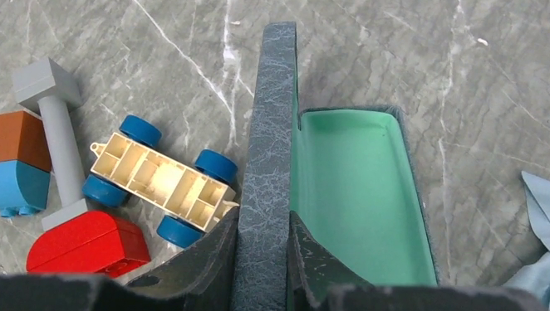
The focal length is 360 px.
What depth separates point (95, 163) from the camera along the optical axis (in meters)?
0.248

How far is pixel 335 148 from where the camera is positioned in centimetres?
24.1

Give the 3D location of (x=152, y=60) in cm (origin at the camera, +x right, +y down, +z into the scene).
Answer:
(-10.0, -7.7, 30.0)

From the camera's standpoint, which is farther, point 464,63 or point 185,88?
point 185,88

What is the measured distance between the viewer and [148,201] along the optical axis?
0.256m

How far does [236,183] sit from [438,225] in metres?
0.134

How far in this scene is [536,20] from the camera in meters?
0.255

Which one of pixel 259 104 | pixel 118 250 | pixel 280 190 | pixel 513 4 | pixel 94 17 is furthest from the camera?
pixel 94 17

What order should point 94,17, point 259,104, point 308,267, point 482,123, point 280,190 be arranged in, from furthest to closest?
point 94,17, point 482,123, point 259,104, point 280,190, point 308,267

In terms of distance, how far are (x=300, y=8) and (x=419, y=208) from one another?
18.2cm

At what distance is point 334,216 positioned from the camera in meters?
0.226

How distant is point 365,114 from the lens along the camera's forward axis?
23.9 centimetres

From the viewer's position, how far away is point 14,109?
0.307 meters

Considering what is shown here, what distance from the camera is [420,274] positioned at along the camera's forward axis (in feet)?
0.670

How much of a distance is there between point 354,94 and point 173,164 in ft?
0.445

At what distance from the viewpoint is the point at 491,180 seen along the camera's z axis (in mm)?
222

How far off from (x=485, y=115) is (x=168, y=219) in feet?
0.710

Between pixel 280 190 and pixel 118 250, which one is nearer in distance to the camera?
pixel 280 190

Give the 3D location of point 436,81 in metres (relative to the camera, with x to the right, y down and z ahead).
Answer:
(0.113, -0.052, 0.252)

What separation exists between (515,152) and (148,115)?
0.854ft

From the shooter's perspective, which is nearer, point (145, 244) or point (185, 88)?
point (145, 244)

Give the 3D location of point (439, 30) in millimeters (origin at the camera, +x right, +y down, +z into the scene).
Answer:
(121, -92, 265)

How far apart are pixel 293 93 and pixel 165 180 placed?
0.399 ft
